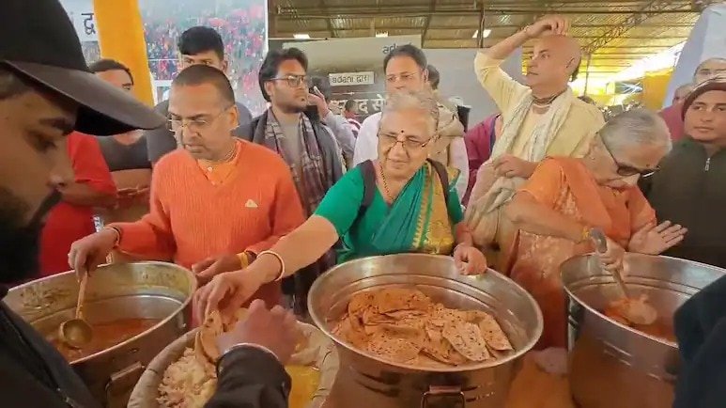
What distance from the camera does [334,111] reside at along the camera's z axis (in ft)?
8.46

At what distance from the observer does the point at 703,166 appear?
1.55 m

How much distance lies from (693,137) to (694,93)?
135mm

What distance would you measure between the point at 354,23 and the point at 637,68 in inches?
219

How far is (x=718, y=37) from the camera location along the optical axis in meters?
1.96

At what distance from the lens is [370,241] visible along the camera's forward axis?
1.31 metres

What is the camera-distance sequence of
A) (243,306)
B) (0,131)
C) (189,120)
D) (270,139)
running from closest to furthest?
(0,131) → (243,306) → (189,120) → (270,139)

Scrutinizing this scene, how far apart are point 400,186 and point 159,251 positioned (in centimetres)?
64

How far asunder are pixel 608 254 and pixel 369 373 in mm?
671

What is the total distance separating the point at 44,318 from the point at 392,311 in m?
0.73

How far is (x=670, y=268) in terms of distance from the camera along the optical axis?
1.22 metres

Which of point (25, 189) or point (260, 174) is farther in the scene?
point (260, 174)

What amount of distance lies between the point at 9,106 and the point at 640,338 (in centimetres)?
97

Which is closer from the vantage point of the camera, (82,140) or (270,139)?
(82,140)

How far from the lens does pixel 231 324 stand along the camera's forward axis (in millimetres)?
828

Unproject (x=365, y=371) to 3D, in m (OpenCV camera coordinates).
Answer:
(0.00, 0.28, 0.86)

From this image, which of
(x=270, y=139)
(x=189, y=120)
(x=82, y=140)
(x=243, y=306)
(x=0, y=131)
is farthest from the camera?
(x=270, y=139)

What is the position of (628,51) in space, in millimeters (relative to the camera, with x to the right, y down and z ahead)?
(6371, -3658, 12164)

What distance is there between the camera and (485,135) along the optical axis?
84.5 inches

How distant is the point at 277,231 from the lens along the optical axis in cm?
132

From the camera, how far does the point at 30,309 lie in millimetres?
1036

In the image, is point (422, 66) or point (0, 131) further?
point (422, 66)

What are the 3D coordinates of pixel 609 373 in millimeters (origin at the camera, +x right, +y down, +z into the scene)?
(470, 324, 969)
